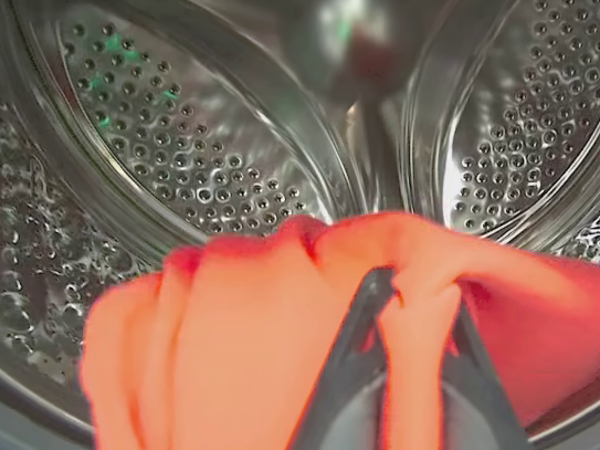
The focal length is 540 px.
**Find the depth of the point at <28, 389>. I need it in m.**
Somewhere near 0.221 metres.

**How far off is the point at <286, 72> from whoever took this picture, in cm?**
About 41.9 centimetres.

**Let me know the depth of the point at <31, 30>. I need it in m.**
It's roughly 0.395 metres from the lens.

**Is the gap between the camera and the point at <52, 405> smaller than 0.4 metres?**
Yes.

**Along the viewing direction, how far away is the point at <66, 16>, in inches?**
Its depth is about 15.9 inches.

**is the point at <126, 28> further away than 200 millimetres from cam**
Yes.

